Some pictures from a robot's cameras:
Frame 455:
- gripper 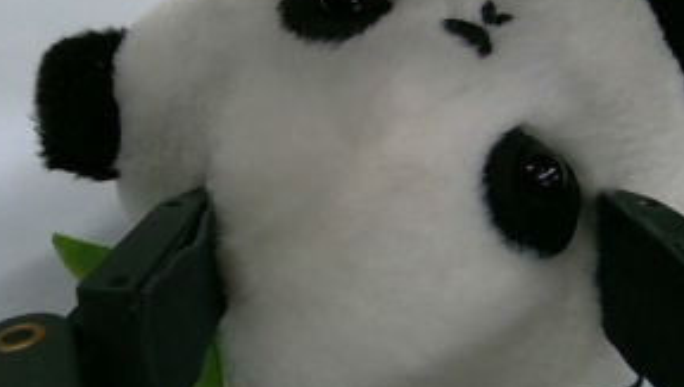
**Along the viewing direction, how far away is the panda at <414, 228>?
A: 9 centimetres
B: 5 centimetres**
A

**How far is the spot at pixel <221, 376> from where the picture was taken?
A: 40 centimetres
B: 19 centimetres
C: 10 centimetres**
C

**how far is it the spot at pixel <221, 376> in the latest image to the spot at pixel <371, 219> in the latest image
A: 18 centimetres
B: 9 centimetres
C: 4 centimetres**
C

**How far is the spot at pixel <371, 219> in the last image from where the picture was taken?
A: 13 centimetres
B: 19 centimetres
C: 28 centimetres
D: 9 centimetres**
D

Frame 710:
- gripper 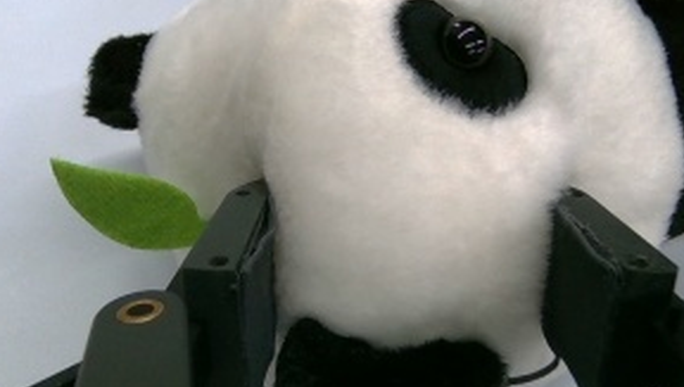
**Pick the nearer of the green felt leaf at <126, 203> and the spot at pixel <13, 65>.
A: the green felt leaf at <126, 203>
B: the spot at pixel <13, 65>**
A

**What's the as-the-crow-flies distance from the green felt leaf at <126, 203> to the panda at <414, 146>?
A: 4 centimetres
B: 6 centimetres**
B

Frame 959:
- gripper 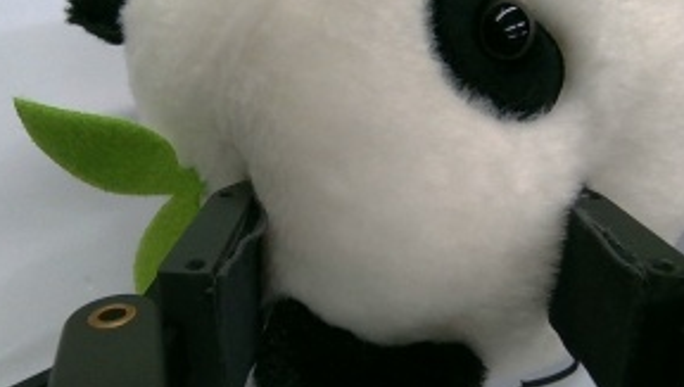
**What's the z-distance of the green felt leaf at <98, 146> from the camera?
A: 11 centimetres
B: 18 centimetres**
A

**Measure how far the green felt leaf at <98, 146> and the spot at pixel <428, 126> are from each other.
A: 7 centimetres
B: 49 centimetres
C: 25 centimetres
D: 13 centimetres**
A

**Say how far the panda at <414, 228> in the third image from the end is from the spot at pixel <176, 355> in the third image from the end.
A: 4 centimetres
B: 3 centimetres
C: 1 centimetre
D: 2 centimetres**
A

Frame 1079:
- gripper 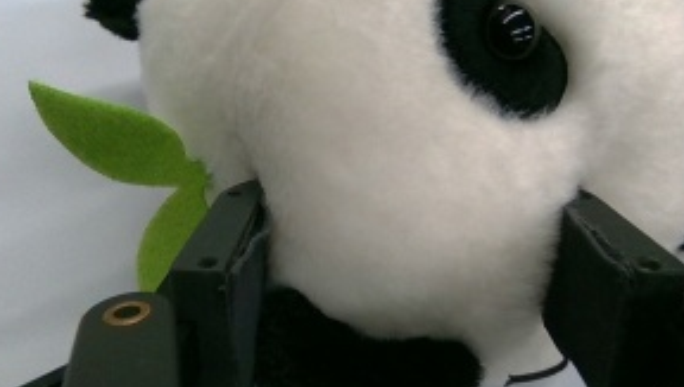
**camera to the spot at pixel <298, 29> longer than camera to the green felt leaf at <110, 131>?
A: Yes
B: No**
B

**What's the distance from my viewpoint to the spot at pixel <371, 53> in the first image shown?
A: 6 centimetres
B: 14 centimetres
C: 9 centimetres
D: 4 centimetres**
C

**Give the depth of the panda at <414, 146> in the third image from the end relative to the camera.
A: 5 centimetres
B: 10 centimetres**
B

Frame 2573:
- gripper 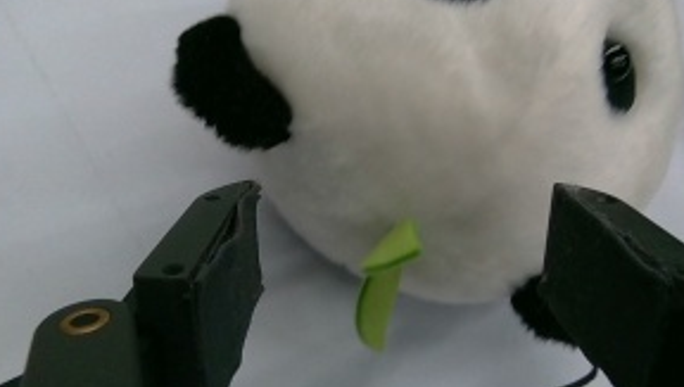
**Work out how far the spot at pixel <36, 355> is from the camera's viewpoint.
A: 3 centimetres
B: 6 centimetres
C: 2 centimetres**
B

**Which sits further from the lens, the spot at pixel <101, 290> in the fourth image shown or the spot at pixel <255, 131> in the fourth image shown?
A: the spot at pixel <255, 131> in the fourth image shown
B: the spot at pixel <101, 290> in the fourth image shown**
B

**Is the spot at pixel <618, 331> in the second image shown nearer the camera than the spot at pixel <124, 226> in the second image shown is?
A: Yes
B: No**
A

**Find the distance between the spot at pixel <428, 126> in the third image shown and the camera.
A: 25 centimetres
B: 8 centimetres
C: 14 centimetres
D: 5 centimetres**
B

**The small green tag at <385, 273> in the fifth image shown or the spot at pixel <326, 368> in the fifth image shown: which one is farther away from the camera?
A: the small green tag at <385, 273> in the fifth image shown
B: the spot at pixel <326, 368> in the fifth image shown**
B

